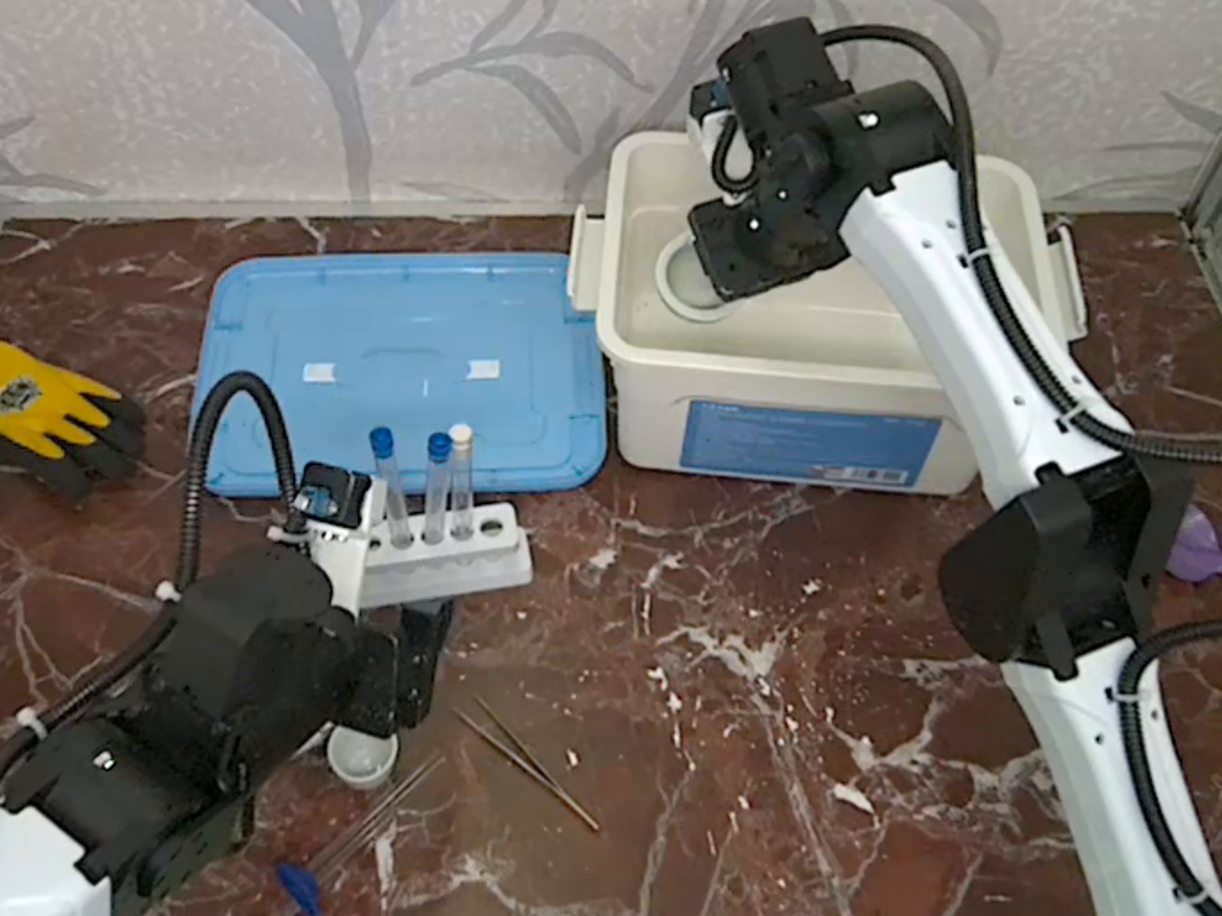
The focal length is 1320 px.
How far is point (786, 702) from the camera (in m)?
0.939
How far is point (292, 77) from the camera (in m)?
1.178
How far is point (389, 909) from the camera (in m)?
0.850
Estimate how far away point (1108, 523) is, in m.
0.687
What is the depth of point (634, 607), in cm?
98.9
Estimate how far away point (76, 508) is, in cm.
104.1
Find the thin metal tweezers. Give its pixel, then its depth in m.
(516, 750), 0.903 m
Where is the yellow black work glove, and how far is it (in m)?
(0, 415), 1.065 m
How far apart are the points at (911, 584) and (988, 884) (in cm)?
22.0
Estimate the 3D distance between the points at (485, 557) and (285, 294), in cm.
34.5
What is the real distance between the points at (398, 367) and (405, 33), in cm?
29.1
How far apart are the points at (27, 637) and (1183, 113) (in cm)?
109.3
